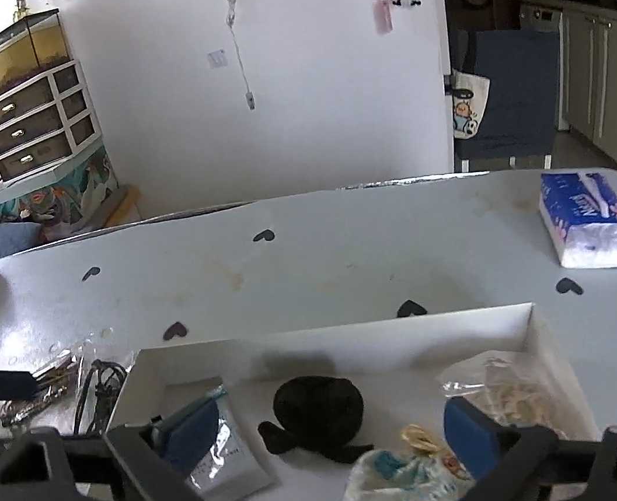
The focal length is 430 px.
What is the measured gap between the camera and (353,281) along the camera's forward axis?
0.44 metres

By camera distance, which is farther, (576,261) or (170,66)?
(170,66)

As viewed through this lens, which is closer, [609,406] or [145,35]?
[609,406]

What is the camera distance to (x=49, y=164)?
3.849 feet

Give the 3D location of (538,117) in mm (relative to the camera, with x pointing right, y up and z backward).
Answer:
(788, 485, -1316)

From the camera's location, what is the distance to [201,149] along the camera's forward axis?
1.41 metres

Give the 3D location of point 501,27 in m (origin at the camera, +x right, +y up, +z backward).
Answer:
(1.448, 1.780, -2.827)

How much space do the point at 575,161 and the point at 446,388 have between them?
2.38 m

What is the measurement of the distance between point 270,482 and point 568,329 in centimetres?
27.5

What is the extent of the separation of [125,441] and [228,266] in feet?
1.41

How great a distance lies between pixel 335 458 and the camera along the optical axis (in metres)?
0.27

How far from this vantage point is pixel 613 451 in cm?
6.5

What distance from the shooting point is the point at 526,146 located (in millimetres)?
1384

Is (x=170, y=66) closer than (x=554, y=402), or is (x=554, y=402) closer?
(x=554, y=402)

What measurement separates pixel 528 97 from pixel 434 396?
1332 mm

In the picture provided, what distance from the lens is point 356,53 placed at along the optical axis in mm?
1207

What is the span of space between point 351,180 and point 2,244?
112.0 centimetres

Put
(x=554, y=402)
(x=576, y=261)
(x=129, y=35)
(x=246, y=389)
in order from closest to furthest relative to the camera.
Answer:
(x=554, y=402) → (x=246, y=389) → (x=576, y=261) → (x=129, y=35)

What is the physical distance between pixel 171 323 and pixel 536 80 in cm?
137.2

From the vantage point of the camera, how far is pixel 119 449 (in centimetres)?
7.6

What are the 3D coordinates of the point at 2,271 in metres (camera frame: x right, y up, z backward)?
(-0.562, -0.022, -0.651)

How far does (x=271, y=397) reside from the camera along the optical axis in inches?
12.96

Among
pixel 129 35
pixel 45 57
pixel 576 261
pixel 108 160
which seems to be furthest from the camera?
pixel 108 160
